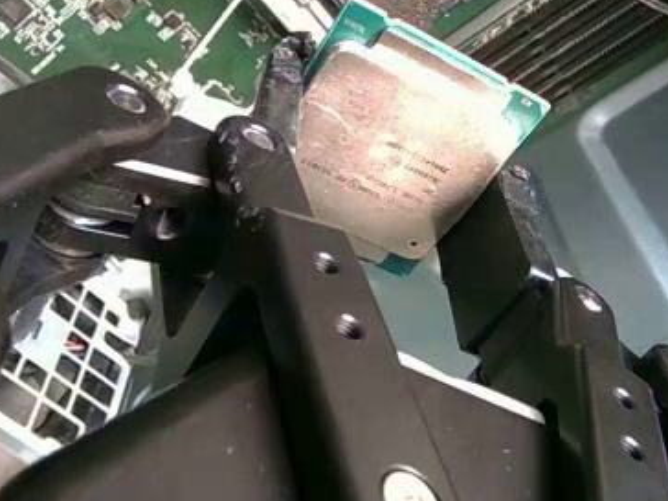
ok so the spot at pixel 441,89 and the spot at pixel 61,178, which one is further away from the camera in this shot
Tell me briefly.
The spot at pixel 441,89, by depth.

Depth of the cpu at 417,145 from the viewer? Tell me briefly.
It's roughly 14cm from the lens.

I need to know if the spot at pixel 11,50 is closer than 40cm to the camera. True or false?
true

